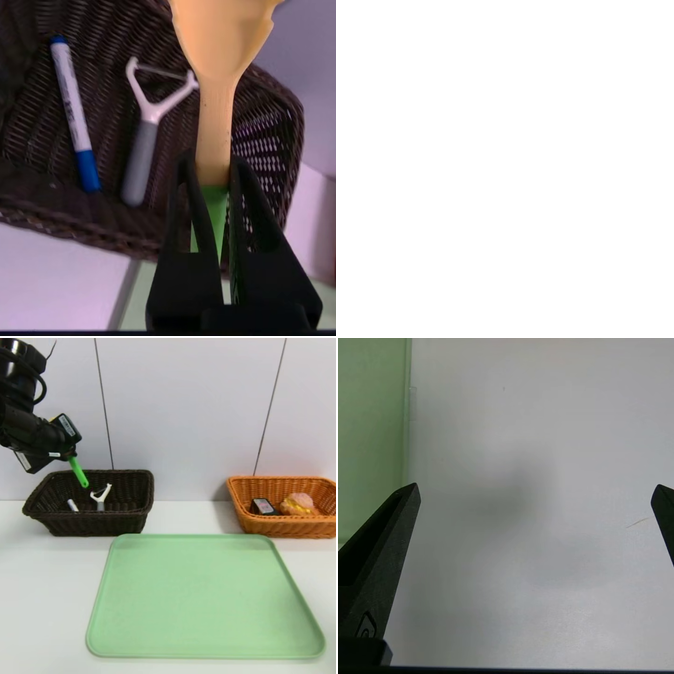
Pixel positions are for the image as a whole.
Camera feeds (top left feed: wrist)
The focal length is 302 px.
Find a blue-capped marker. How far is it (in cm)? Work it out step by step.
Position in the image: (74, 107)
Endpoints: (57, 36), (93, 191)
Size in pixels = sqrt((93 - 57)^2 + (191 - 36)^2) = 159 px
Actual size: about 15.1 cm
Distance from the camera = focal length * actual size / size in pixels = 302 * 15.1 / 159 = 28.7 cm
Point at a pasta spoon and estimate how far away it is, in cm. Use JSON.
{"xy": [216, 107], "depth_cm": 11.5}
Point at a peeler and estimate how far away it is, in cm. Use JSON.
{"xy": [142, 144], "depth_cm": 30.0}
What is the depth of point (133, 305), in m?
0.314
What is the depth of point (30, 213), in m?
0.195
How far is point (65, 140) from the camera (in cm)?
29.3
